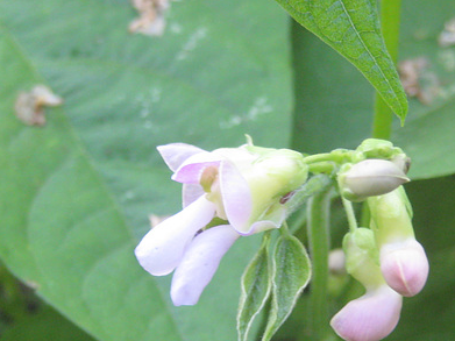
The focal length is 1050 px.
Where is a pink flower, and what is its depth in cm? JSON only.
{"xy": [212, 199], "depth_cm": 17.4}
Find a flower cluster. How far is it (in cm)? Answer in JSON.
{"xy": [265, 206], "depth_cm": 17.4}
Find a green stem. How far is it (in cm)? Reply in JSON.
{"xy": [318, 332], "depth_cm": 21.5}
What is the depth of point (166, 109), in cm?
23.6
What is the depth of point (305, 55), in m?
0.26
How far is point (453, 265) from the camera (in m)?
0.29
